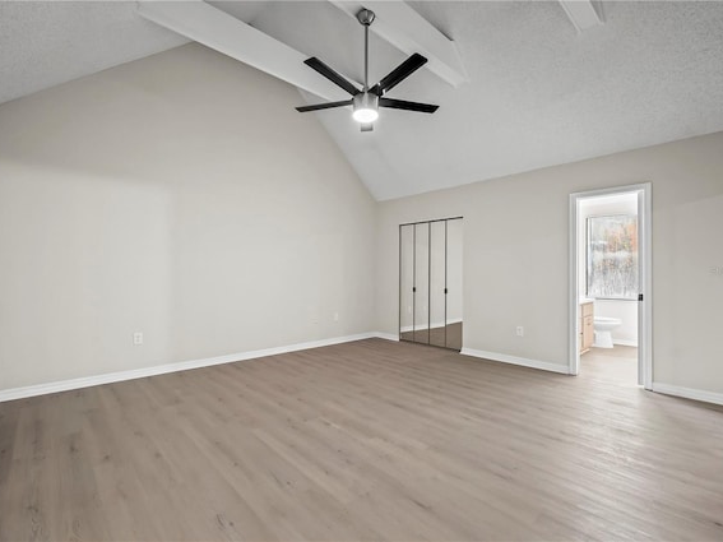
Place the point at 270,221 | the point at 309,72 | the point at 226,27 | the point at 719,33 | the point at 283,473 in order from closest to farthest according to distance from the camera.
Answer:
the point at 283,473, the point at 719,33, the point at 226,27, the point at 309,72, the point at 270,221

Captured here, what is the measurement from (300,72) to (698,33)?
3621mm

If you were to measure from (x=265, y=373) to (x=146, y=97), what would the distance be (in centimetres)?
350

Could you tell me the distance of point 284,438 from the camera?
8.79ft

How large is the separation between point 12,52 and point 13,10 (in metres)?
0.56

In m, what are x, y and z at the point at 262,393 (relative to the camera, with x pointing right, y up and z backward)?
(-1.00, -1.22, -3.64)

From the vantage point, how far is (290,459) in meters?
2.37

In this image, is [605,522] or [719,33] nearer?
[605,522]

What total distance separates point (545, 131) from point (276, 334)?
430 centimetres

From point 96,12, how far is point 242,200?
257 centimetres

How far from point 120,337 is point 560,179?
17.9 feet

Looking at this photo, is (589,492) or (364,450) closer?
(589,492)

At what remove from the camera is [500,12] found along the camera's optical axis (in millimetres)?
3234

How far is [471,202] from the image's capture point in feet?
17.9

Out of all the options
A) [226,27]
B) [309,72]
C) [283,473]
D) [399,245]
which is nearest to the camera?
[283,473]

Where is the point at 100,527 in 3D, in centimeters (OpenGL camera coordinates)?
(-125, -122, -171)

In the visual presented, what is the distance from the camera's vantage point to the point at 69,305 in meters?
3.65

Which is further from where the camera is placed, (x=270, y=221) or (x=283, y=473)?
(x=270, y=221)

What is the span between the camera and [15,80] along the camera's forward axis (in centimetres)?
298

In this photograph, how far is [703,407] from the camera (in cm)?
342

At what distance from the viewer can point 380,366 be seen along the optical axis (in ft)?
15.5

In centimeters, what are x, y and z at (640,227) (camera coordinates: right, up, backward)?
(292, 46, -398)

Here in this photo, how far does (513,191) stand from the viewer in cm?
501
